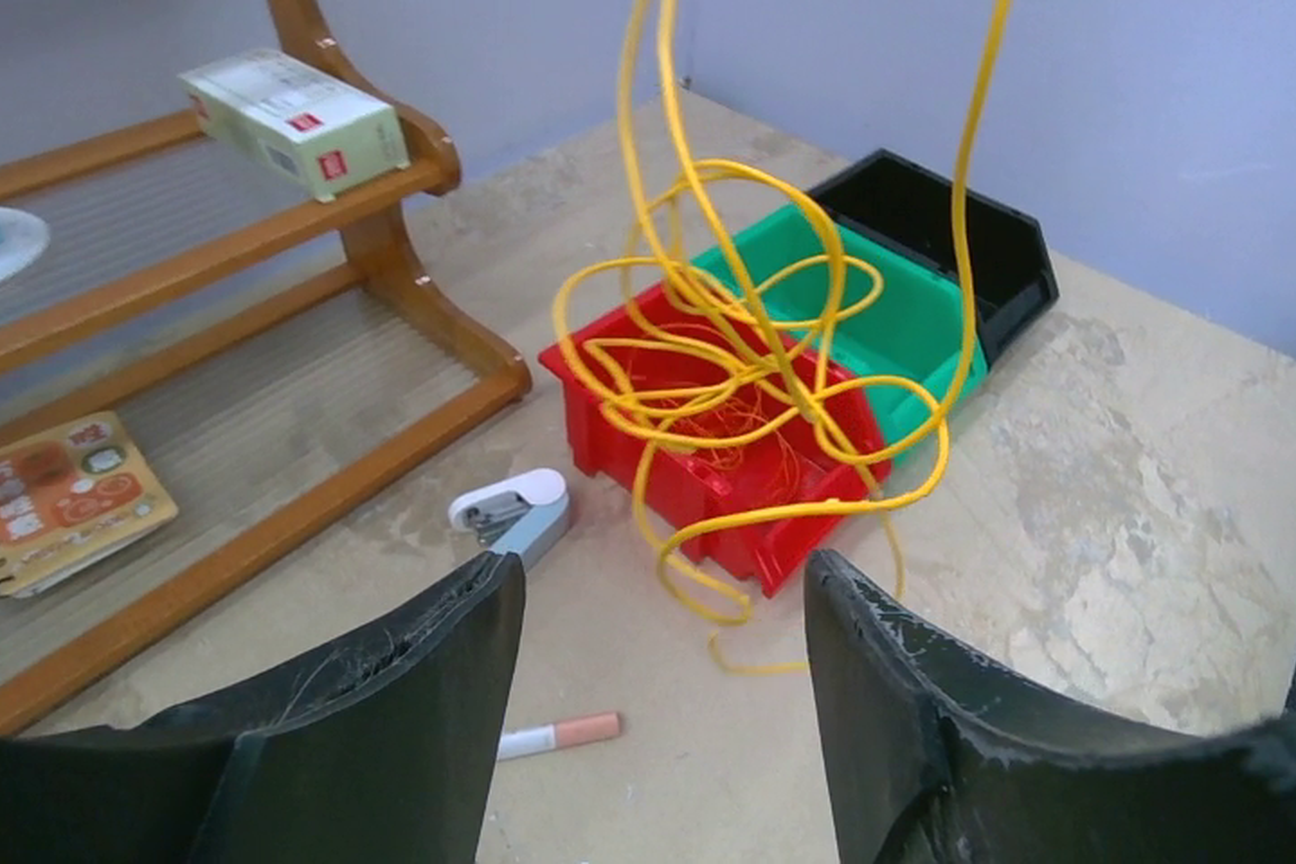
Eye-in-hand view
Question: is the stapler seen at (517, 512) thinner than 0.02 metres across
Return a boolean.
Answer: False

